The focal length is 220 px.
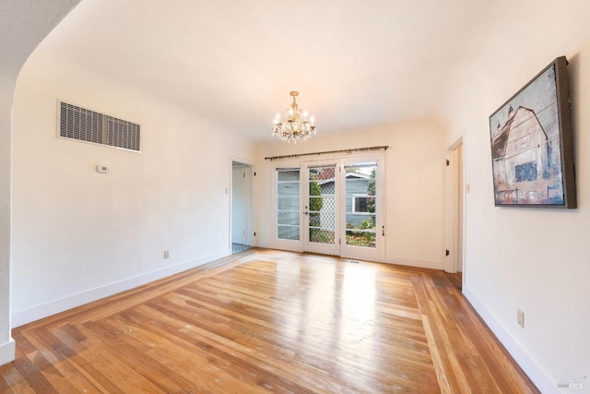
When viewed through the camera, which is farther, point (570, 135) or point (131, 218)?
point (131, 218)

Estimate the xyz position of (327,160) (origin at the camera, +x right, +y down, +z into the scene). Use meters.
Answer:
(0.69, -0.78, 4.61)

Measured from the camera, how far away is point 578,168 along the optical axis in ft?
3.65

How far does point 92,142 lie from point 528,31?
4007mm

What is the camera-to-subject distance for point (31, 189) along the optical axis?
208 cm

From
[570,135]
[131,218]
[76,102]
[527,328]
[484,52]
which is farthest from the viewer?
[131,218]

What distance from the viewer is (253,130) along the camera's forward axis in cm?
441

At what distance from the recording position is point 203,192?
392 cm

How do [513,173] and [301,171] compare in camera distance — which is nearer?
[513,173]

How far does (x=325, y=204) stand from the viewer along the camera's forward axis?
15.4 feet

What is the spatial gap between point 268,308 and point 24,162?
2723 mm

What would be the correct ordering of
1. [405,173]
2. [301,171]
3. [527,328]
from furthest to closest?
[301,171] → [405,173] → [527,328]

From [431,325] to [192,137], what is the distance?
4075mm

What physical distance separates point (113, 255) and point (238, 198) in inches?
126

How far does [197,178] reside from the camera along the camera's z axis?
381cm

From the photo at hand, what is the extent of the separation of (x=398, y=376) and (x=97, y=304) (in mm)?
3060

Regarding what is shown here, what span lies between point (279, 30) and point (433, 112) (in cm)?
280

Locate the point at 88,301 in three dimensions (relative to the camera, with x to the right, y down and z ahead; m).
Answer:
(-2.32, 1.17, 2.47)

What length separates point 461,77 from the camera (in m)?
2.36

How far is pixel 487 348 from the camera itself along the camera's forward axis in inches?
68.6

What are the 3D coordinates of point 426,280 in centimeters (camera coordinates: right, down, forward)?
(193, 122, 322)

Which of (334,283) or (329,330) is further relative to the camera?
(334,283)

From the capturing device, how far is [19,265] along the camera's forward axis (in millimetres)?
2016
